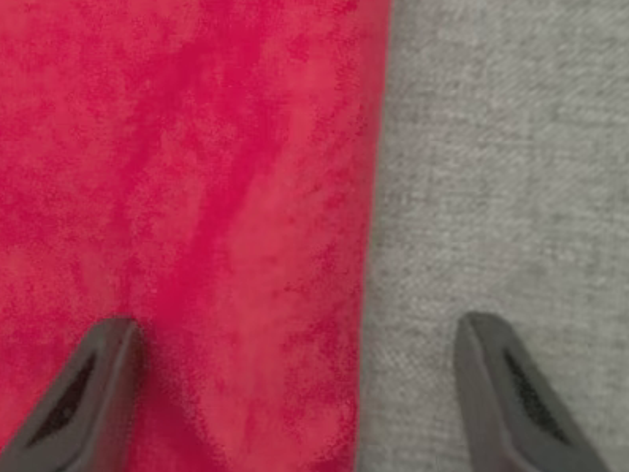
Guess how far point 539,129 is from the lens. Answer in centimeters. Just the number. 10.6
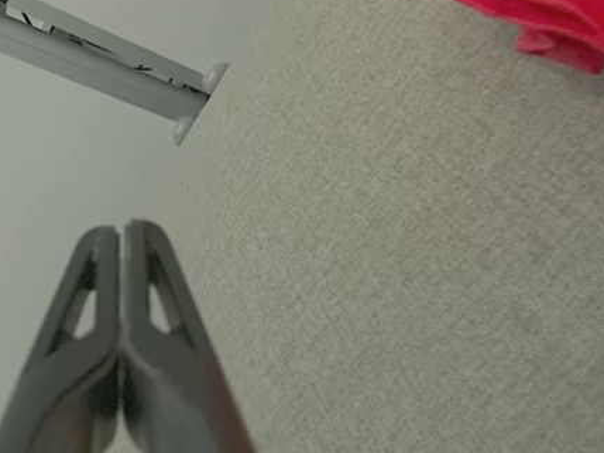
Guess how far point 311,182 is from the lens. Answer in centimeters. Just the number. 29.7
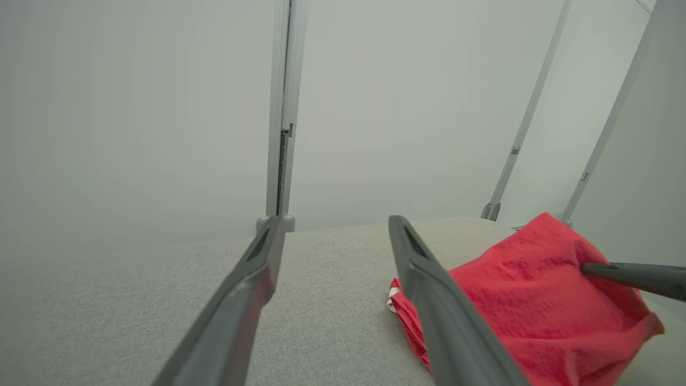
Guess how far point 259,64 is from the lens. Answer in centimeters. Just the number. 59.7
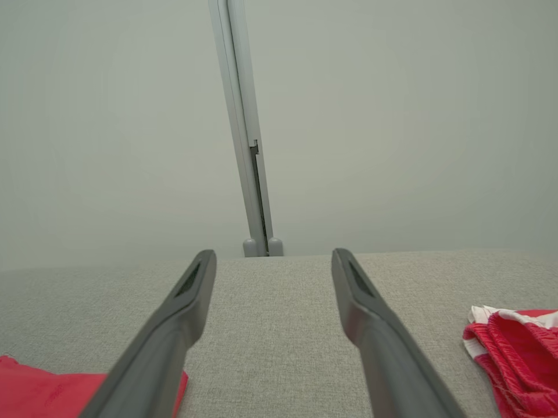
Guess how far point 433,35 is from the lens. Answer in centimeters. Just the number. 59.3
